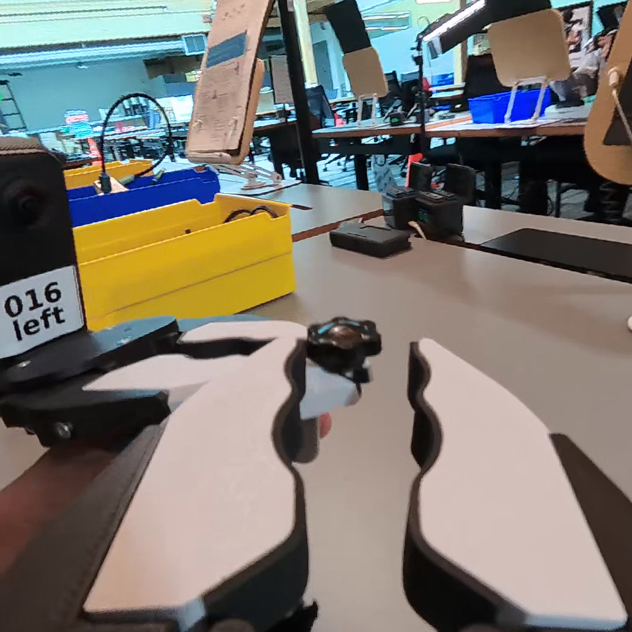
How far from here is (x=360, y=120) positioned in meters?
3.331

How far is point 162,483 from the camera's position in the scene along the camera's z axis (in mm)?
82

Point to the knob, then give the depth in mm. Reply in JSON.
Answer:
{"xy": [342, 341], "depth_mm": 144}

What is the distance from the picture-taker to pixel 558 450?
85 mm

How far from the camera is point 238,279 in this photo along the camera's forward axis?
22.13 inches

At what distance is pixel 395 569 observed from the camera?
22.9 centimetres

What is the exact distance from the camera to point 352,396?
0.145m

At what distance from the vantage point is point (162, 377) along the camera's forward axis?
161mm

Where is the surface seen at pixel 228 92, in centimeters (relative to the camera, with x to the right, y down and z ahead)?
(-19.5, -52.5, 128.1)

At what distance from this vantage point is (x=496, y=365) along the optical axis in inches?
15.09

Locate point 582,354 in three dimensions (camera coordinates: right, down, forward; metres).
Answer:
(0.215, 0.032, 0.374)
